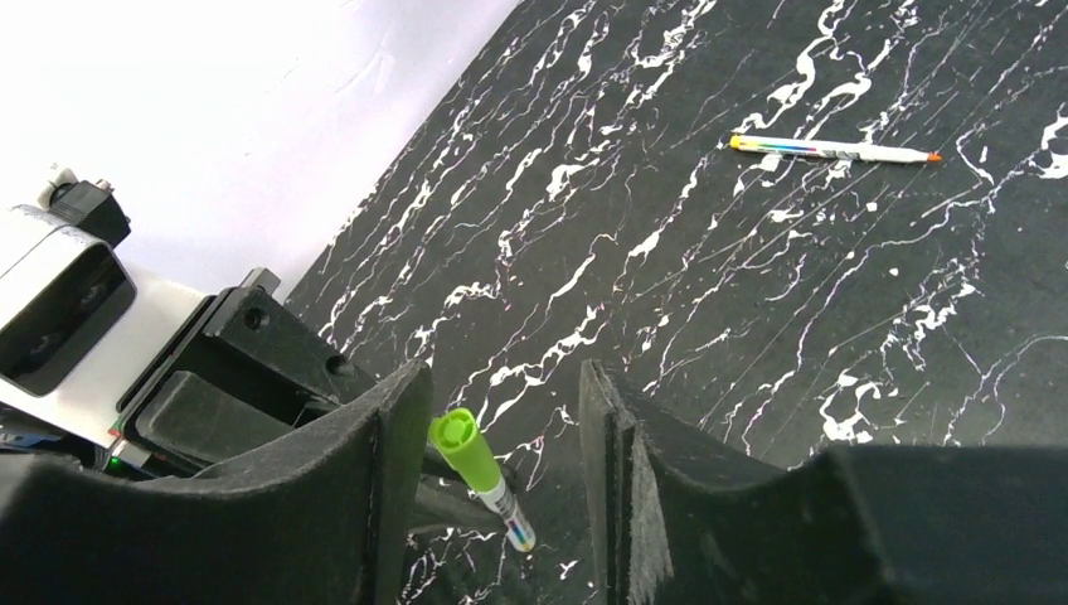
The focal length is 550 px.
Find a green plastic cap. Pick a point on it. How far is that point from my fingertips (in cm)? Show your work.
Where the fingertips would meet: pixel (504, 371), depth ≈ 14.9 cm
Green plastic cap: pixel (457, 440), depth ≈ 14.6 cm
Ahead = object depth − fingertip depth = 14.6 − 14.9 = -0.3 cm
Right of the fingertips ≈ -1.2 cm
Down from the fingertips ≈ 1.8 cm
Distance = √(ahead² + right² + down²) = √((-0.3)² + (-1.2)² + 1.8²) = 2.2 cm
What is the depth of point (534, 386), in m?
0.439
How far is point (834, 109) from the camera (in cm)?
39.2
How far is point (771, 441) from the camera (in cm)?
33.0
